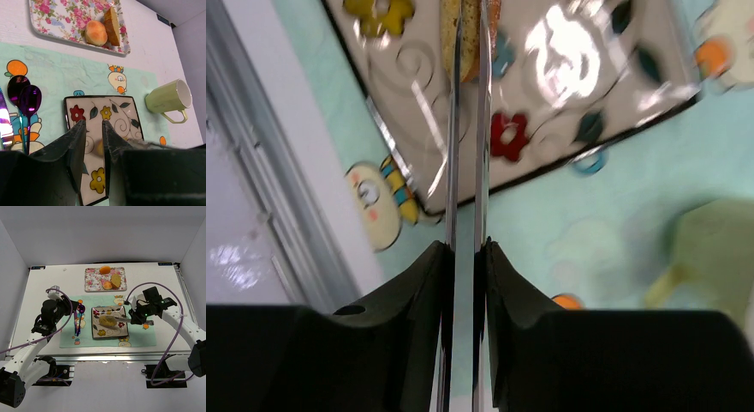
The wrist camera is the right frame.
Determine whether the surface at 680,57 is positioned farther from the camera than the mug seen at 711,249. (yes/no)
yes
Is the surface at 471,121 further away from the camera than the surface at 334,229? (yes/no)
no
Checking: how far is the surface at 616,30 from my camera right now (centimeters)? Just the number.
22.4
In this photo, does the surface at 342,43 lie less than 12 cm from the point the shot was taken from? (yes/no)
no
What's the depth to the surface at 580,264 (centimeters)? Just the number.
26.8
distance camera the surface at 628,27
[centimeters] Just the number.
22.2
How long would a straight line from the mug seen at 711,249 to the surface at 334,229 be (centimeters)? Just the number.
27.2
